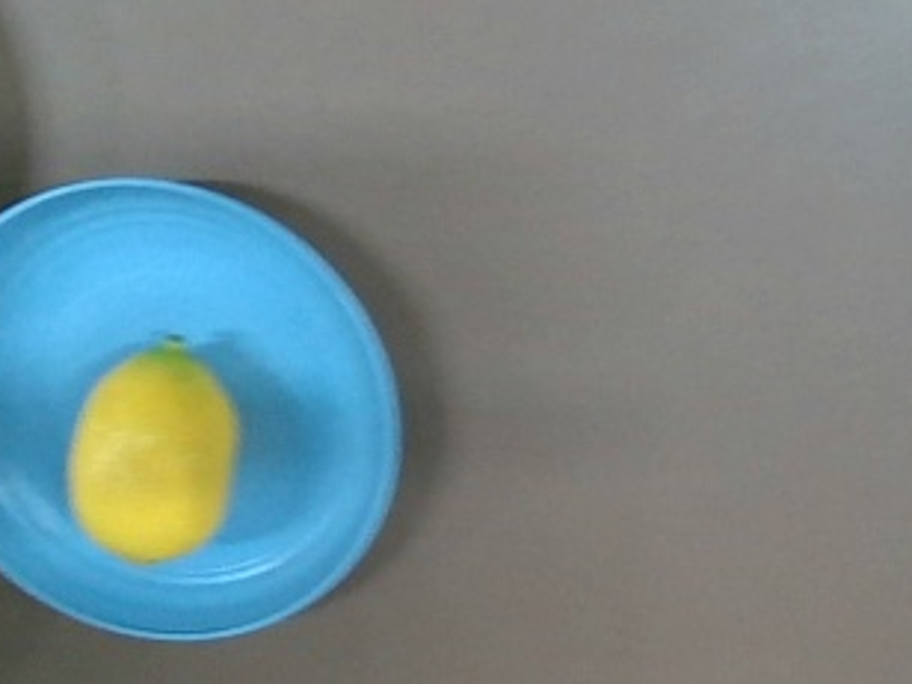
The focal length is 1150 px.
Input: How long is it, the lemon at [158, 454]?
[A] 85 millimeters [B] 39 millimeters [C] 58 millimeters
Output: A
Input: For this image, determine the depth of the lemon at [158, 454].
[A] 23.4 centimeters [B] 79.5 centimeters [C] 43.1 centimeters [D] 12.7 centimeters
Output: C
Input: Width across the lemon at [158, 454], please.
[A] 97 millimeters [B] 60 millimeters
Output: B
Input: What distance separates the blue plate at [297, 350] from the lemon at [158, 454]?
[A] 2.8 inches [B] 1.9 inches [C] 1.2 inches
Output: A
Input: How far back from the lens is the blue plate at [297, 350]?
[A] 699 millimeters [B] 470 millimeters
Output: B
